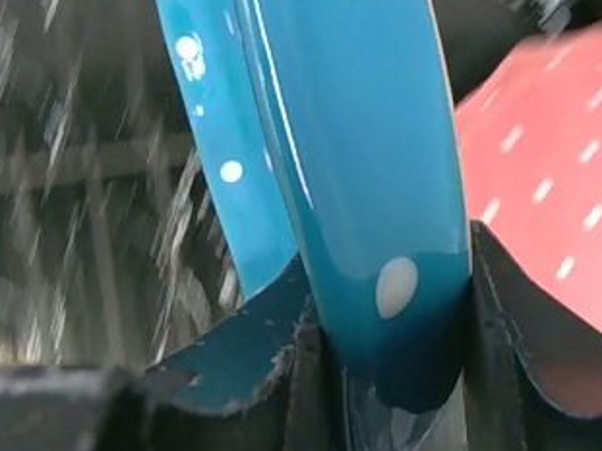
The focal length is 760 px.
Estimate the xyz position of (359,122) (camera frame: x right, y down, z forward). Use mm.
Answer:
(7, -12, 87)

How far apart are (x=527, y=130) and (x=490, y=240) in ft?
0.89

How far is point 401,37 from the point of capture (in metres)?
0.09

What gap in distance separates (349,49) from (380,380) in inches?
1.84

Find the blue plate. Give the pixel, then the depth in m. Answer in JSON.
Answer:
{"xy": [295, 55], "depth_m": 0.083}

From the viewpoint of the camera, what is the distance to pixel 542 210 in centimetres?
38.3

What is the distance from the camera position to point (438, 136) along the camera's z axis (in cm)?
9.2

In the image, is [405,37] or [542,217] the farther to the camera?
[542,217]

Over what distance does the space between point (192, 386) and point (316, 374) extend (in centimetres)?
2.1

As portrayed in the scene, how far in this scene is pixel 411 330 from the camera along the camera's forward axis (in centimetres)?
10.3

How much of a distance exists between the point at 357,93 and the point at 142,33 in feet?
1.04

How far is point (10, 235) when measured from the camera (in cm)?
38.1

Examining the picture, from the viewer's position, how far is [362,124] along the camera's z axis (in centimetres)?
8.8

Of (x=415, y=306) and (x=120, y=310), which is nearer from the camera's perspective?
(x=415, y=306)

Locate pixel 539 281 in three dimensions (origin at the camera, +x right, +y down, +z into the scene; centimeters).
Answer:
(12.3, 2.9, 38.4)

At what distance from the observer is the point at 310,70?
0.08 m

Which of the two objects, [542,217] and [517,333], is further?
[542,217]

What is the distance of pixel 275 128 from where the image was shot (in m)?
0.09
